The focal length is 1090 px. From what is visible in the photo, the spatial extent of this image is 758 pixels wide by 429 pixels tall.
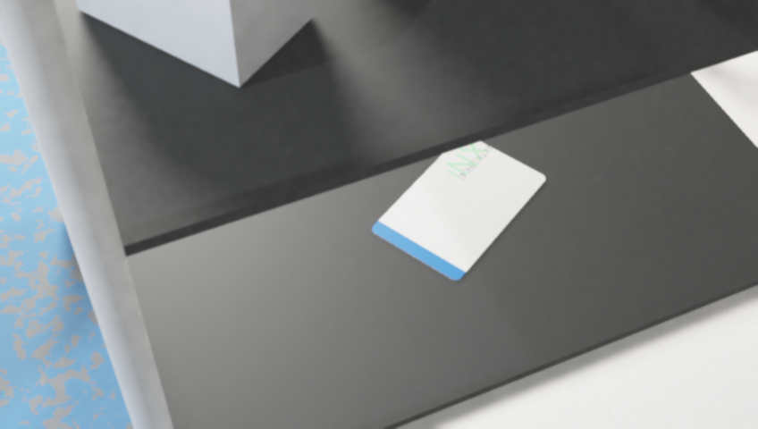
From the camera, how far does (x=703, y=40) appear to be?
1.262 ft

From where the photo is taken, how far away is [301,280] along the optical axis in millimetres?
536

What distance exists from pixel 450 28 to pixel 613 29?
0.06m

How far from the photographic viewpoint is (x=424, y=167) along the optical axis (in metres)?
0.58

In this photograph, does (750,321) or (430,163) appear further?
(430,163)

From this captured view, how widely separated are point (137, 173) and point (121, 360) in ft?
0.21

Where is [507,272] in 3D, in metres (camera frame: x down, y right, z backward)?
(0.029, 0.064, -0.540)

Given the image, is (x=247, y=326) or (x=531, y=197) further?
(x=531, y=197)

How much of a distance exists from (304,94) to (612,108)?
29.5cm

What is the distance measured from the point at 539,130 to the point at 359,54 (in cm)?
24.4

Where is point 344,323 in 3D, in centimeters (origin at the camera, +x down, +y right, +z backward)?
(5.2, -1.6, -52.0)

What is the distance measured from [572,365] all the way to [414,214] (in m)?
0.11

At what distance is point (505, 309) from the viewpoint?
526 mm

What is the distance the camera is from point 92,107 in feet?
1.18

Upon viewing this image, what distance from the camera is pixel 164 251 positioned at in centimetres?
54.6

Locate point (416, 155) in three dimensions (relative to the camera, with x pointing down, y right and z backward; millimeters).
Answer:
(-19, 12, -351)

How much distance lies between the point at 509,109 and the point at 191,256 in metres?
0.23

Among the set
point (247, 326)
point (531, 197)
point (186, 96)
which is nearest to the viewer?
point (186, 96)

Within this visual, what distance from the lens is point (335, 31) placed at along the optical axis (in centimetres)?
38.5

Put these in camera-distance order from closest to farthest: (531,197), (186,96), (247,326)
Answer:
(186,96) → (247,326) → (531,197)

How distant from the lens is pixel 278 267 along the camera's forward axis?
54.0cm

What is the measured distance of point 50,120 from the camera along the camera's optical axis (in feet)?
0.88
